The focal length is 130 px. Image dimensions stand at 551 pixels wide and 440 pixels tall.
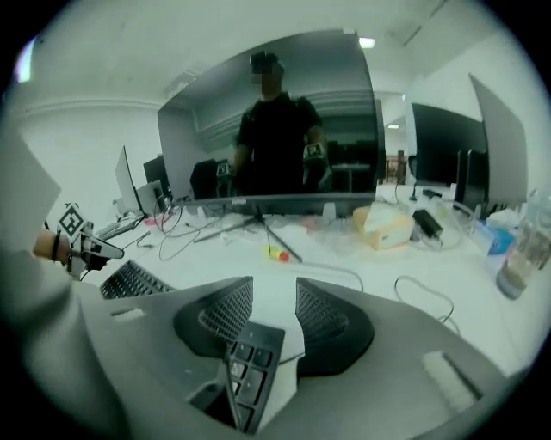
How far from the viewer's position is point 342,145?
0.207m

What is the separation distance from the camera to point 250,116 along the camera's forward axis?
23.2 centimetres

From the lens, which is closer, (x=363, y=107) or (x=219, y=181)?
(x=363, y=107)

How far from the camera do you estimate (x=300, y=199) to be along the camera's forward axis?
10.81 inches

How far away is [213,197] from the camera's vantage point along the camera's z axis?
1.147 ft

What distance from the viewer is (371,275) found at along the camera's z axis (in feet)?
0.600

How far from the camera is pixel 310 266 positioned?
0.233 meters

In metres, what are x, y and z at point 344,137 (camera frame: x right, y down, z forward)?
(0.125, -0.145, 0.199)

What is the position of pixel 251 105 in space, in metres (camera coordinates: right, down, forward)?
(-0.051, -0.233, 0.220)

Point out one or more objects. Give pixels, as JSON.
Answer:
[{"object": "keyboard", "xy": [248, 368]}]

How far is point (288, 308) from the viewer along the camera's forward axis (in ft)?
0.539

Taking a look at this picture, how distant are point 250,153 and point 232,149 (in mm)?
50

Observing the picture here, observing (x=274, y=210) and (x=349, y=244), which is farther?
(x=274, y=210)

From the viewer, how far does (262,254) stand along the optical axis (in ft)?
0.937

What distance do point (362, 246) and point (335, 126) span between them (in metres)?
0.255

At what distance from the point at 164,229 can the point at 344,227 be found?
73.5 centimetres

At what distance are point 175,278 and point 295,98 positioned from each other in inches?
17.79
